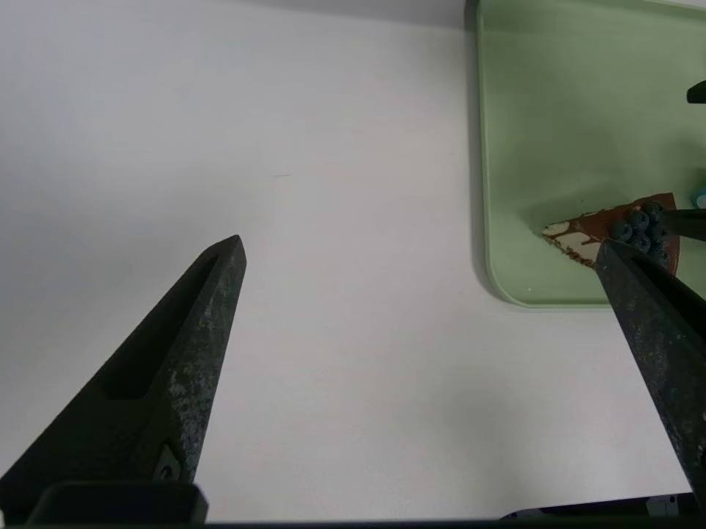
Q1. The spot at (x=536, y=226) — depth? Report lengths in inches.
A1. 14.1 in.

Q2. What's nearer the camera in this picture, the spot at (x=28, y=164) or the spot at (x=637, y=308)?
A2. The spot at (x=637, y=308).

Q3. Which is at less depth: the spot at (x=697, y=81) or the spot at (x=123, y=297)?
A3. The spot at (x=123, y=297).

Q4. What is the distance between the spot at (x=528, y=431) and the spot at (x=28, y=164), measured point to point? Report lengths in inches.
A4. 15.1 in.

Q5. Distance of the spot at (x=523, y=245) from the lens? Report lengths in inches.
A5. 13.9 in.

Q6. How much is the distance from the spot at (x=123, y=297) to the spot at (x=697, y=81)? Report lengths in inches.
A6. 19.7 in.

